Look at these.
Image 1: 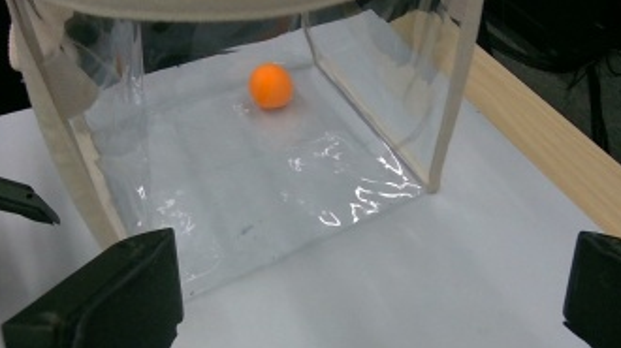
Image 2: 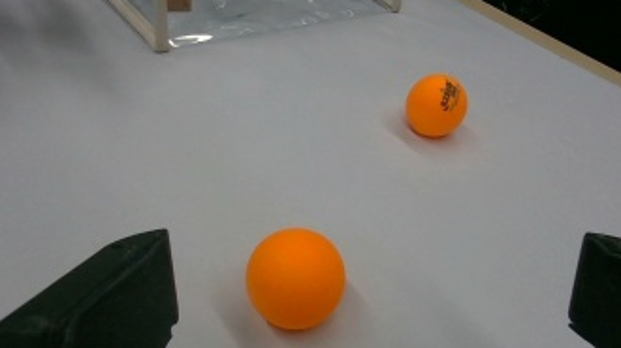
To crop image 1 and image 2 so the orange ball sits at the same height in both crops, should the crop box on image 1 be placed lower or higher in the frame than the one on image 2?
higher
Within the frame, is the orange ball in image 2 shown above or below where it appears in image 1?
below
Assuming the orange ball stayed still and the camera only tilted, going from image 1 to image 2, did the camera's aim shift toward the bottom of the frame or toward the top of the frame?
toward the top of the frame
